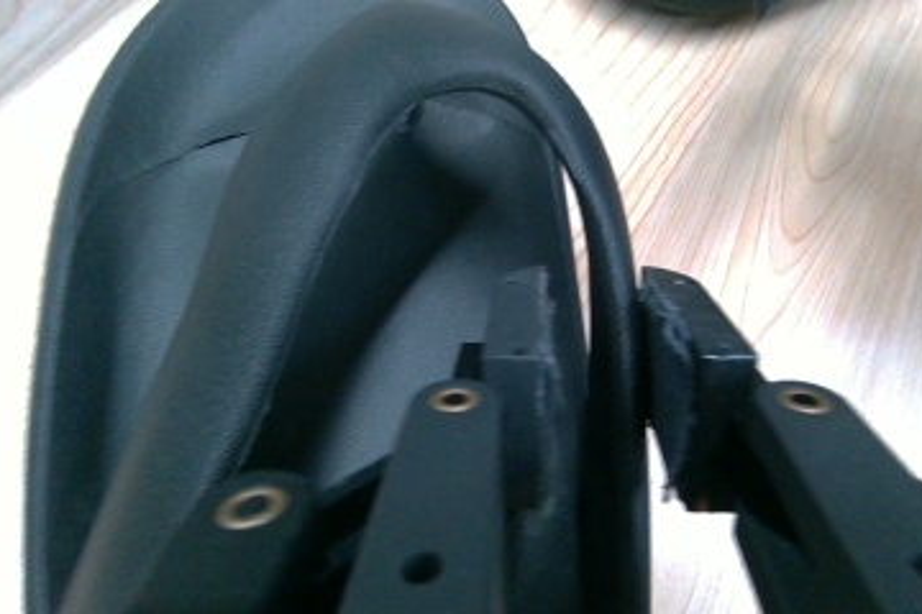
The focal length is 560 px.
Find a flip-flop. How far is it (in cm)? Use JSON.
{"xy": [313, 195], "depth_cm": 7.8}
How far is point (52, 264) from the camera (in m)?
0.105
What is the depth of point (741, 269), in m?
0.177
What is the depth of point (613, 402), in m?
0.093
